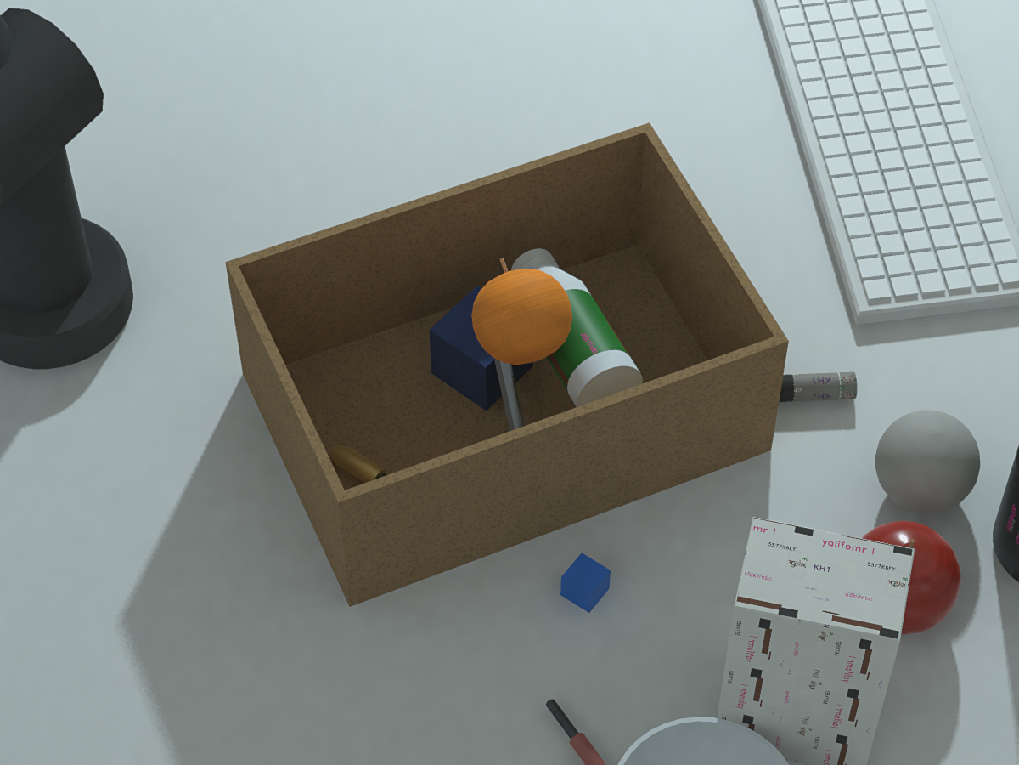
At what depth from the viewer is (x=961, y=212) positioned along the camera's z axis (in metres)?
1.640

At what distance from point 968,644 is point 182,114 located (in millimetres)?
694

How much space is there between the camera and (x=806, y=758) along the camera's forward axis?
1398 millimetres

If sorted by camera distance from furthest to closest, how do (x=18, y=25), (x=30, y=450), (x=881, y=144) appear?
(x=881, y=144) > (x=30, y=450) > (x=18, y=25)

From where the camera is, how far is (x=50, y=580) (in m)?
1.480

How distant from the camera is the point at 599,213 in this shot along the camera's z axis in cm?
159.5

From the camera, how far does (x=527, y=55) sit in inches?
69.06

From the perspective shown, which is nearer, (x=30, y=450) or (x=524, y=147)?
(x=30, y=450)

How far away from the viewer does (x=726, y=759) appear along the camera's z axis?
138.9 cm

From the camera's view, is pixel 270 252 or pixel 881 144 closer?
pixel 270 252

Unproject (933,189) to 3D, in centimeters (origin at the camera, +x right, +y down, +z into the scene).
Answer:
(30.2, -13.7, 165.2)

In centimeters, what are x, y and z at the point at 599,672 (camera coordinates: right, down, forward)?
(5.6, 18.0, 144.1)

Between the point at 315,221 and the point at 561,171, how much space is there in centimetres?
21.0

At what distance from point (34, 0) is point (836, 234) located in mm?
645

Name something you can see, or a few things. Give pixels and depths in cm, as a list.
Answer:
- box (814, 640): 128.8 cm
- plug (575, 736): 140.4 cm

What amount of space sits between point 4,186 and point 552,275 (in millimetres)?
354

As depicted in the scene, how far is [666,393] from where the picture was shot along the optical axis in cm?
143.1

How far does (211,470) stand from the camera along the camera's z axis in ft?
5.022
